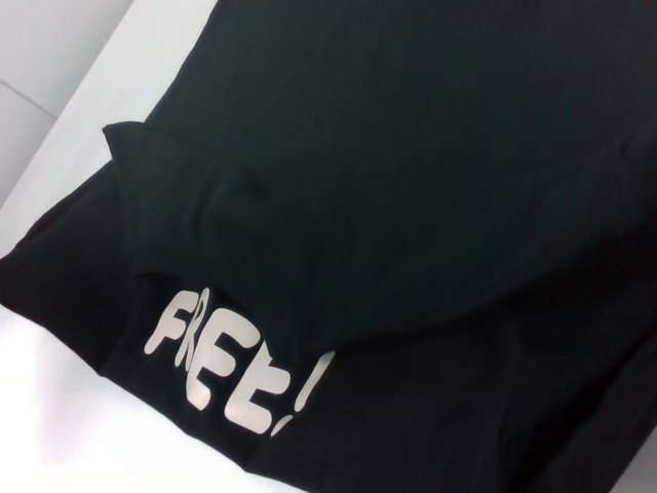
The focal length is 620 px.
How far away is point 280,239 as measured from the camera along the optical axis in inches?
15.73

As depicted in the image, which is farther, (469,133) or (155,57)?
(155,57)

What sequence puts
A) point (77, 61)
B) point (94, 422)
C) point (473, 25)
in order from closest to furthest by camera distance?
point (473, 25)
point (94, 422)
point (77, 61)

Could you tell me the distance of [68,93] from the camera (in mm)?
920

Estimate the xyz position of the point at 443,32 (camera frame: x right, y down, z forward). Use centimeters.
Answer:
(7.0, -13.7, 39.8)

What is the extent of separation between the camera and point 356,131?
412 mm

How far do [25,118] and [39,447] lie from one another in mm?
576

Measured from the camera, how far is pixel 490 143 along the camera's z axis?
1.138ft

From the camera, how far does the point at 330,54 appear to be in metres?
0.466

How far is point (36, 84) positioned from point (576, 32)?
79.1 centimetres

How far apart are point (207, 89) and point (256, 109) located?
85 mm

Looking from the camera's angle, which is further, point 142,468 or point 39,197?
point 39,197

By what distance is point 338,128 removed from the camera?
42.5cm

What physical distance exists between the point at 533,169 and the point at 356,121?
13.5 cm

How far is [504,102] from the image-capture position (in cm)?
35.1

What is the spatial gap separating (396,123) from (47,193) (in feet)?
1.647

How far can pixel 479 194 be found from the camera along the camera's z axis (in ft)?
1.100

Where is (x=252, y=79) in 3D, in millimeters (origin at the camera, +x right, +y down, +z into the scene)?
(-68, -141, 519)

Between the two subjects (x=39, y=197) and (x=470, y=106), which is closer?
(x=470, y=106)

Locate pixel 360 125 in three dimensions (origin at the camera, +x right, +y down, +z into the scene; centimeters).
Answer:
(1.8, -8.1, 41.2)

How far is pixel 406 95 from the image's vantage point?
1.305ft

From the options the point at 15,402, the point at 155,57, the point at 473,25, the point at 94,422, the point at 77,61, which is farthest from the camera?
the point at 77,61

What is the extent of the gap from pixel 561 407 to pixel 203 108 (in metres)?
0.400
